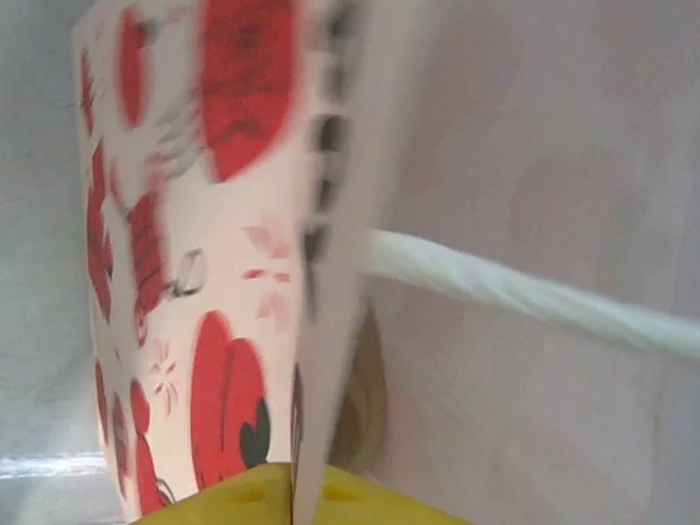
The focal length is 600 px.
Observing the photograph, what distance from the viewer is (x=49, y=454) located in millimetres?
302

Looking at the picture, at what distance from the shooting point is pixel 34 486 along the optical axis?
11.77 inches

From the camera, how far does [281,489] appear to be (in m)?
0.079

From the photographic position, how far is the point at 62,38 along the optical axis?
29.5 cm

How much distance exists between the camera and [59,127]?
296 mm

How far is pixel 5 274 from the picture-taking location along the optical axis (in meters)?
0.289

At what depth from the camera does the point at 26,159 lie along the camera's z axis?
29.1 centimetres

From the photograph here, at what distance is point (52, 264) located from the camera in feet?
0.978
